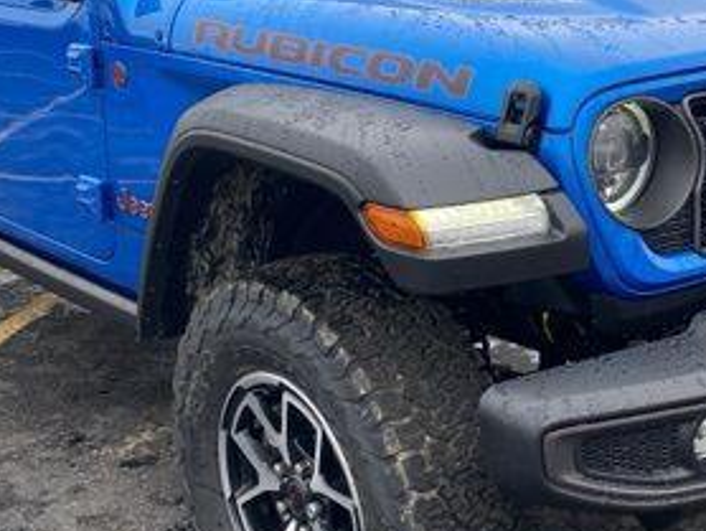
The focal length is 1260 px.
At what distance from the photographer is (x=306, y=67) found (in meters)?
2.60

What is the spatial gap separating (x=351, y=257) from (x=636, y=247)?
1.96 feet

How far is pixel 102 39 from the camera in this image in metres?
3.16

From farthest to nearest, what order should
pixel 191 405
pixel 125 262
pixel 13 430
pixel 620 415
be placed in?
1. pixel 13 430
2. pixel 125 262
3. pixel 191 405
4. pixel 620 415

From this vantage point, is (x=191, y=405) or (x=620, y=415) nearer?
(x=620, y=415)

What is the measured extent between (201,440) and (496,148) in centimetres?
103

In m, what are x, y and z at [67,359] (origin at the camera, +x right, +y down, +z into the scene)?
(-1.05, 0.34, 4.74)

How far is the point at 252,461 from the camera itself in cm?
276

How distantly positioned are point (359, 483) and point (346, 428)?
108 mm

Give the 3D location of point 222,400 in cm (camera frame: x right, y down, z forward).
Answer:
(-28, 29, 274)

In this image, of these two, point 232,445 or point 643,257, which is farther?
point 232,445

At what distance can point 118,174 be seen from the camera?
10.6 ft

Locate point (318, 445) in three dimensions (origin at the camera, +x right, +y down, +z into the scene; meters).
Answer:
(-0.07, 0.36, 2.57)

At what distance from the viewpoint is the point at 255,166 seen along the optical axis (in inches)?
109

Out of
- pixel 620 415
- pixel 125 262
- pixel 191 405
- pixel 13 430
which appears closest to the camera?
pixel 620 415

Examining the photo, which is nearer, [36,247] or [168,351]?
[36,247]

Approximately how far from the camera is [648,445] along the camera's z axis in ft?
7.13

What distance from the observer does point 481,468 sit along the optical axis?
229 centimetres

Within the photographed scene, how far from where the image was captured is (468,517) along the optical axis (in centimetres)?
229

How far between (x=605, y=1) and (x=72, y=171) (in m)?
1.56

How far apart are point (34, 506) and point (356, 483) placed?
1.62m

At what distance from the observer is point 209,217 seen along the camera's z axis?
9.76ft

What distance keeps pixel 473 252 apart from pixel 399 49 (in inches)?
20.8
